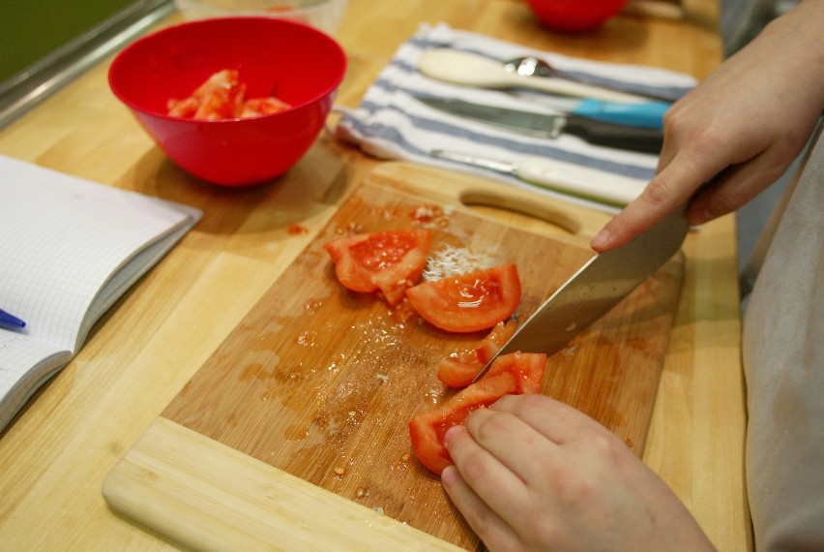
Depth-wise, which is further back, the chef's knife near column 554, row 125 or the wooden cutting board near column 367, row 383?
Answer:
The chef's knife
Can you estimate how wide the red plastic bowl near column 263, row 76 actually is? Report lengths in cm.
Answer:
About 18 cm
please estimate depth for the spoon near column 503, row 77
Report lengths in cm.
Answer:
About 76 cm
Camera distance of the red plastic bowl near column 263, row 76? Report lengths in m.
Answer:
About 0.68 m
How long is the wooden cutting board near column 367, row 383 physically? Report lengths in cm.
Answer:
About 39 cm
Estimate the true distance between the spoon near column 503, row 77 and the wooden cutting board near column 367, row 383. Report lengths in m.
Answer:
About 0.38 m
